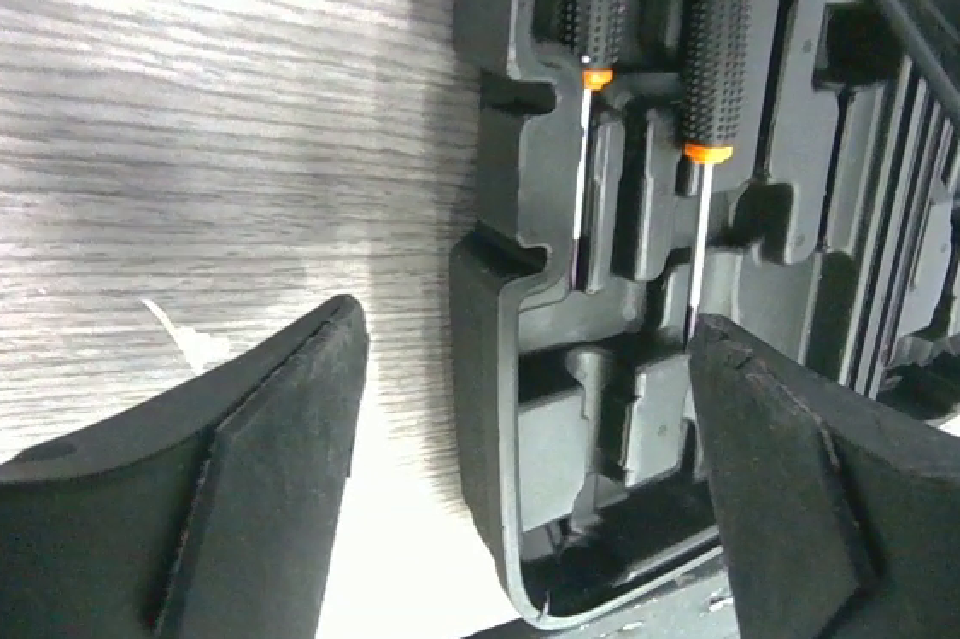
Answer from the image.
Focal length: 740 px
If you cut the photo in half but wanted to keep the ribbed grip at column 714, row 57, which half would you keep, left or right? right
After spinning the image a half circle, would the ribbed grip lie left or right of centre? left
